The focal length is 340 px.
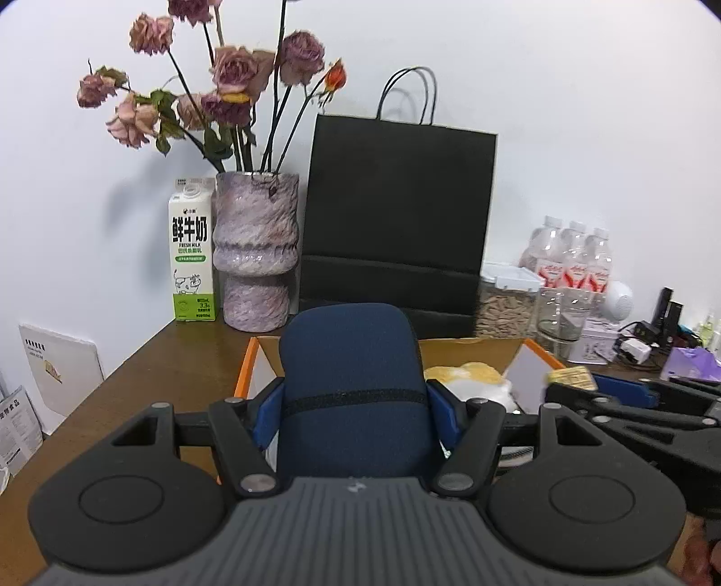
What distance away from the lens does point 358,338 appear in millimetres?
153

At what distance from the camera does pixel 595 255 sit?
0.515 m

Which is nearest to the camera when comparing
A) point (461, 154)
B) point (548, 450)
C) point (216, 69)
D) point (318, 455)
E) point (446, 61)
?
point (548, 450)

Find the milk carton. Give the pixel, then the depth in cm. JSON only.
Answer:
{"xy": [193, 250], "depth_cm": 47.7}

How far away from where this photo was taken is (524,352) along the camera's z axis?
380 mm

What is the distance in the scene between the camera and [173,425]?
80mm

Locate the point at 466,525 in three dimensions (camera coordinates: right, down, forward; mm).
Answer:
(19, 38, 46)

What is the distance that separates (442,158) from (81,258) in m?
0.789

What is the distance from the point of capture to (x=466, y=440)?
77 millimetres

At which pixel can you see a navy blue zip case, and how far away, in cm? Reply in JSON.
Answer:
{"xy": [352, 383], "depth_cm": 13.5}

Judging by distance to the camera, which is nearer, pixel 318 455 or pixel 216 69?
pixel 318 455

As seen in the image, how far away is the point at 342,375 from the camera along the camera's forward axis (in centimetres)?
13.7

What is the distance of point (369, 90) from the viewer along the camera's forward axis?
0.474 meters

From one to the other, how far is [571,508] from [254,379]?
0.904 feet

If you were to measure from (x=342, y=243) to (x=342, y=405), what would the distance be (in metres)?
0.349

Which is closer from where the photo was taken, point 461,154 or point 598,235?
point 461,154

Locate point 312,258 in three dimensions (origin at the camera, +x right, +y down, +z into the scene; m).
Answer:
(-0.063, -0.060, 0.461)

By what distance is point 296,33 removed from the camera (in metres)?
0.300

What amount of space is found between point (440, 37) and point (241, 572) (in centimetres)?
65.2
